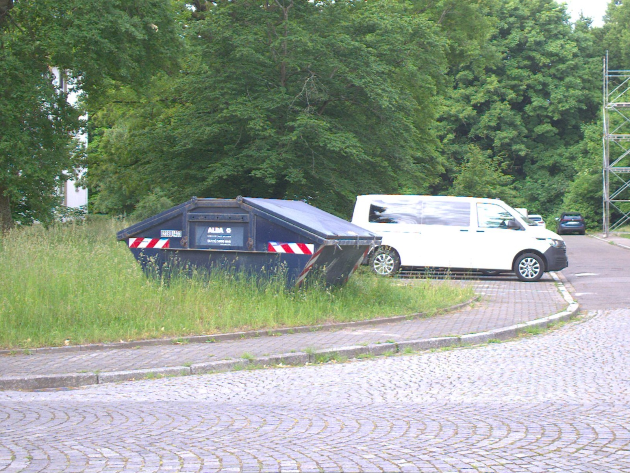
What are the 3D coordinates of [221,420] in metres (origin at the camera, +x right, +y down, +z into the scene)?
(-0.68, 1.32, 9.76)

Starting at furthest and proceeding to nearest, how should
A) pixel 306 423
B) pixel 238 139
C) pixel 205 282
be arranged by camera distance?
1. pixel 238 139
2. pixel 205 282
3. pixel 306 423

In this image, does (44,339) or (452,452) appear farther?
(44,339)

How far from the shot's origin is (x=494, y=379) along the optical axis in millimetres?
12329

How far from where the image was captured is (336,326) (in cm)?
1746

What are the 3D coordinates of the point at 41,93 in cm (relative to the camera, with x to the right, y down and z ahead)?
(-684, -354, 3370)

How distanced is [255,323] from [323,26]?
37.5 m

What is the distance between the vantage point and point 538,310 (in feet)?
70.3

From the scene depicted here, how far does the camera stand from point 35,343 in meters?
15.1

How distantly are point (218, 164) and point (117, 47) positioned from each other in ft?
53.7

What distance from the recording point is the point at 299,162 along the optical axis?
48.6 meters

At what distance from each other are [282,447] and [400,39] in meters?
42.3

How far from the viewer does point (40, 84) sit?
33685mm

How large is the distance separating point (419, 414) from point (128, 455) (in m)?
2.52

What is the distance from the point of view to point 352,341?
16.3 m

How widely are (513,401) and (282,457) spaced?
10.8 feet

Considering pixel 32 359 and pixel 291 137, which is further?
pixel 291 137

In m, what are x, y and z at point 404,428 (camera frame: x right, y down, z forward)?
(0.61, 1.30, 9.19)

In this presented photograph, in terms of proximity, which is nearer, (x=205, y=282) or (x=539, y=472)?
(x=539, y=472)

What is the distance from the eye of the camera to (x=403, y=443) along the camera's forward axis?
862 cm

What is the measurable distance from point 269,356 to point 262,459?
21.8 ft

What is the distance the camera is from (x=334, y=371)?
13618 mm

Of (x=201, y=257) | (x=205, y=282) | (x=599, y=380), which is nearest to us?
(x=599, y=380)
